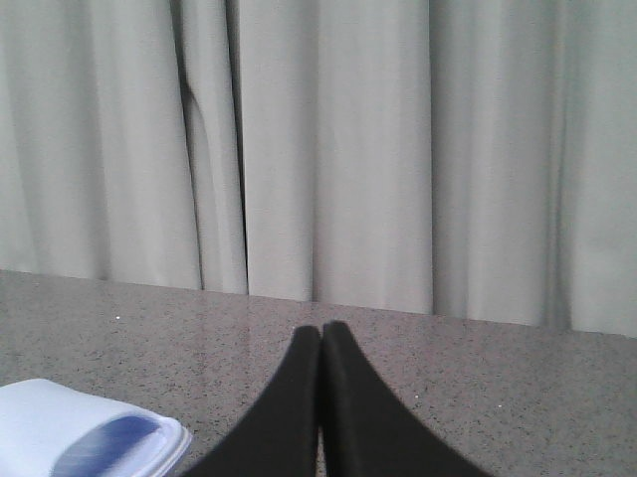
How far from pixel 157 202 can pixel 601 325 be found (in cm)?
61.6

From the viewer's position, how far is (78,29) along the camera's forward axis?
71.4 centimetres

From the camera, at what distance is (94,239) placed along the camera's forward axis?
2.536ft

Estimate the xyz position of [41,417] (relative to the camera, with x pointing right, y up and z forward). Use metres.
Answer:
(-0.151, -0.102, 0.263)

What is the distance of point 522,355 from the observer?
0.539m

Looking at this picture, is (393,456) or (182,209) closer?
(393,456)

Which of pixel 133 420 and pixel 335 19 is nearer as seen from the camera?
pixel 133 420

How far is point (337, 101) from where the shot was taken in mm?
655

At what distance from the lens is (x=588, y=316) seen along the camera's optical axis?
60.6 centimetres

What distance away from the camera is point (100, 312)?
25.27 inches

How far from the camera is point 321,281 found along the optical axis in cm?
70.5

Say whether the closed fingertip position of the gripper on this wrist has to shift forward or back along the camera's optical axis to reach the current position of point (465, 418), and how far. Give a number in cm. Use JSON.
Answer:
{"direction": "forward", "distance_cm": 30.4}

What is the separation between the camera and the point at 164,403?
0.439m

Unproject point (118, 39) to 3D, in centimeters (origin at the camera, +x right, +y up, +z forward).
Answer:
(-28.4, 26.4, 68.6)

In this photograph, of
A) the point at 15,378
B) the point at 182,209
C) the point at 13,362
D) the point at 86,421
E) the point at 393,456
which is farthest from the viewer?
the point at 182,209

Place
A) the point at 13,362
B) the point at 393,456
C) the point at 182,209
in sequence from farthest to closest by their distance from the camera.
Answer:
the point at 182,209, the point at 13,362, the point at 393,456

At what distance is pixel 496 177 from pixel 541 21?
0.185 meters

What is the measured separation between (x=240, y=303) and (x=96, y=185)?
30.8 centimetres

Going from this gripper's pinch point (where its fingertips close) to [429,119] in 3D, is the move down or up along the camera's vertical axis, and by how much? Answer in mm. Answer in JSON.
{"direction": "up", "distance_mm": 169}

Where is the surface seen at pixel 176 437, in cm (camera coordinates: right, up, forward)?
(-7.7, -11.0, 25.8)

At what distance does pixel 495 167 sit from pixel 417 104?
0.401 feet

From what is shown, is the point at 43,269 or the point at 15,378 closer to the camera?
the point at 15,378

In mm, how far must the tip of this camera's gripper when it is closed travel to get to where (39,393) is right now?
246

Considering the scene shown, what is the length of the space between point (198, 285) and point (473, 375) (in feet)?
1.380

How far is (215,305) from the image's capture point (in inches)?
26.40

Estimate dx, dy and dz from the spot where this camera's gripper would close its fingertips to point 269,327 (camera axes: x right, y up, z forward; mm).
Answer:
(-66, -90, 482)

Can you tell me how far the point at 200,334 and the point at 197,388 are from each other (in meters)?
0.119
